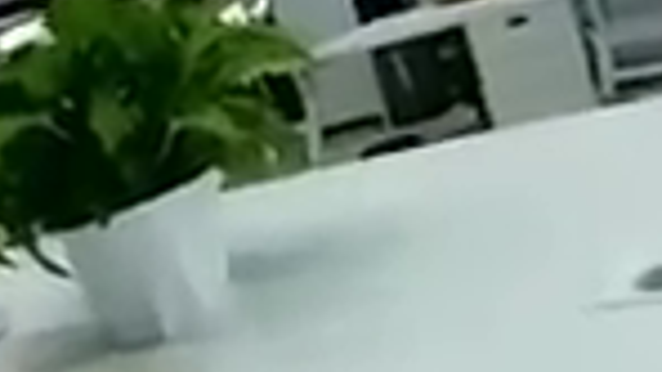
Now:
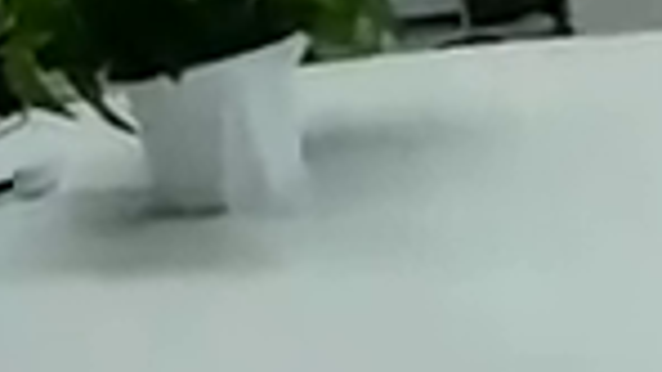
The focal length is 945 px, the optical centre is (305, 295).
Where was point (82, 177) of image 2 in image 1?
[28, 321]
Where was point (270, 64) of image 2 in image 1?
[191, 199]
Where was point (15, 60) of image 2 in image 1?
out of view
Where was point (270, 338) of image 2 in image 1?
out of view
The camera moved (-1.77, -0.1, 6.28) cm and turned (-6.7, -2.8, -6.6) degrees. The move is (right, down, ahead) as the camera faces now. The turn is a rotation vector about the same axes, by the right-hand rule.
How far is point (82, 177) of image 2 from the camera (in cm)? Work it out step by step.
Match in image 1: (28, 321)
Lens distortion: too large to triangulate
Depth by eye ≈ 105.5 cm
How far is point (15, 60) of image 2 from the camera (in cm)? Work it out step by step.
Match in image 1: out of view, so can't triangulate
Depth by eye ≈ 79.9 cm
